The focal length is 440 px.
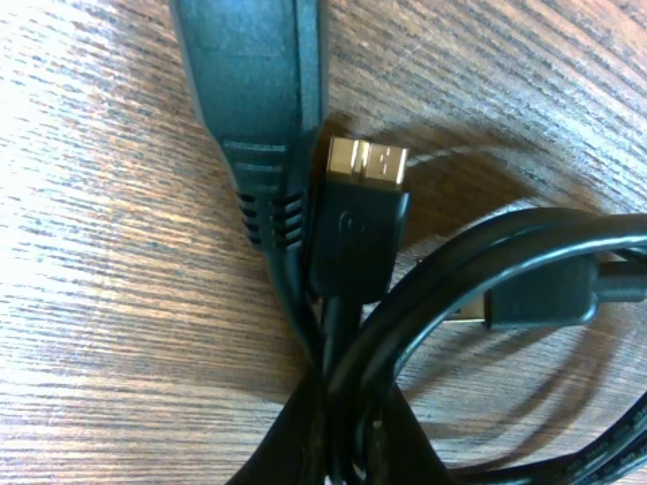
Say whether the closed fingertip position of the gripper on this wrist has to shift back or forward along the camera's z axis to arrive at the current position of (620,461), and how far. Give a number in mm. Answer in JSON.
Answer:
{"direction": "forward", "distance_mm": 29}

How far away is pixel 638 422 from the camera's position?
0.390 ft

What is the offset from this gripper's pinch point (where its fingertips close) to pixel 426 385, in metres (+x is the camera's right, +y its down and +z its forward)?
(0.021, 0.002, 0.012)

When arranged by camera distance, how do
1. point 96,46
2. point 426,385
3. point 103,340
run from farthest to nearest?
point 426,385 > point 103,340 > point 96,46

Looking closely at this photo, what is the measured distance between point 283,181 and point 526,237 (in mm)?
40

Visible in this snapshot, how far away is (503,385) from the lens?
0.380ft

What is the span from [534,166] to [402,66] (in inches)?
1.41

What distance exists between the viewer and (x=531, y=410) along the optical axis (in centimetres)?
12.6

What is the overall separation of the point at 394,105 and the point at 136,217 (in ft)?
0.147

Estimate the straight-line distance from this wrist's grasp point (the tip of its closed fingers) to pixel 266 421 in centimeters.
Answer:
1.9

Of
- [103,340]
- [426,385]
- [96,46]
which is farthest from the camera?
[426,385]

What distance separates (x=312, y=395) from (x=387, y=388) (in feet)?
0.049

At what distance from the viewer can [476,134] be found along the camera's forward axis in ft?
0.256

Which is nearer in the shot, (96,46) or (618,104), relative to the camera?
(96,46)

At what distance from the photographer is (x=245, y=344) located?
0.087m

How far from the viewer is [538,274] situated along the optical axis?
7.4cm

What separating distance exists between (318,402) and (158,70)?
0.060m

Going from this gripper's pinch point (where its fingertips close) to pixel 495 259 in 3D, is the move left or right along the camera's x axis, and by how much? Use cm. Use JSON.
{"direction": "right", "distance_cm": 2.3}

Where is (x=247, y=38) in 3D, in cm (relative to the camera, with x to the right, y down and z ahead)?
(-0.8, -2.2, 4.8)

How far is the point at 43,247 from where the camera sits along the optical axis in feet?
0.224

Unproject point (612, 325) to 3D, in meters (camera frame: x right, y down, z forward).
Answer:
(0.081, 0.023, 0.117)

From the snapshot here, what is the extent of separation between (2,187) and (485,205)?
81mm

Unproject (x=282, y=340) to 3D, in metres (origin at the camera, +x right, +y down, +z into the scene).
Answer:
(-0.008, 0.020, 0.088)

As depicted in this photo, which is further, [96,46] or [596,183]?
[596,183]

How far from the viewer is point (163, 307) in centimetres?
7.8

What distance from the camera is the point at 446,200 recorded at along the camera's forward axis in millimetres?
83
